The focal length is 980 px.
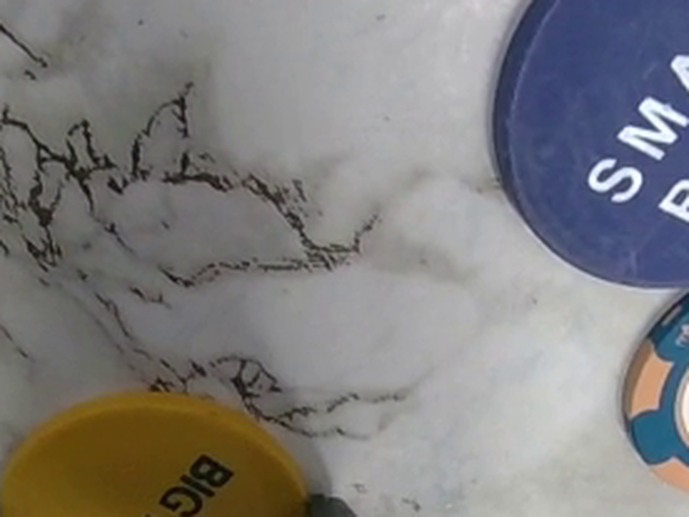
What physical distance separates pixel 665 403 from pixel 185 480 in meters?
0.068

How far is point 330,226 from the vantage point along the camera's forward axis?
126 mm

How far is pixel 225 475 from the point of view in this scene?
0.136 metres

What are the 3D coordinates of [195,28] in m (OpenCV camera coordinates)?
(-0.017, -0.025, 0.112)

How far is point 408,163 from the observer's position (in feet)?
0.404

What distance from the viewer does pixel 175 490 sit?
0.135 metres

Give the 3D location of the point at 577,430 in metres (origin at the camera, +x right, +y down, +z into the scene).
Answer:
(0.033, 0.025, 0.145)

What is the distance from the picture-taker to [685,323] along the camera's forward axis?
0.451 feet

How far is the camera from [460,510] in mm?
150

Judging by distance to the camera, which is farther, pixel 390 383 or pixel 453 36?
pixel 390 383

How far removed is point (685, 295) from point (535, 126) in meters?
0.036

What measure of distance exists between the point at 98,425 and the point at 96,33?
0.174ft

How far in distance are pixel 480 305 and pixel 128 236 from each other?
0.047m

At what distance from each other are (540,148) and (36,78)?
59 millimetres

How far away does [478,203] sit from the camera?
127mm

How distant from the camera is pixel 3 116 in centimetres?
11.4

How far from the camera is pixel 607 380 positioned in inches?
5.59

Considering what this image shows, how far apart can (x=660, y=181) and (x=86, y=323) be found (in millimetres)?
74

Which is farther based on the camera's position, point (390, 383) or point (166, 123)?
point (390, 383)

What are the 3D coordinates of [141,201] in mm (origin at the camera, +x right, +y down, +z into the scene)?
(-25, -7, 121)
